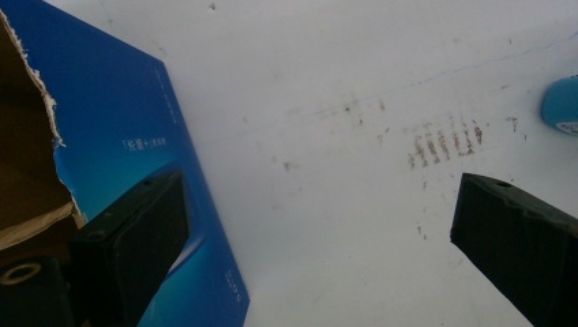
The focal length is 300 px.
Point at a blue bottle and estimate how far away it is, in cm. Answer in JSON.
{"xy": [560, 97], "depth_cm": 24.8}
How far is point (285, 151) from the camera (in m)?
0.28
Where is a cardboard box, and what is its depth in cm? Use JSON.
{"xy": [93, 131], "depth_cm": 14.0}
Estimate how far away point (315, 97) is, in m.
0.27
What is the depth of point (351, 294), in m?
0.30
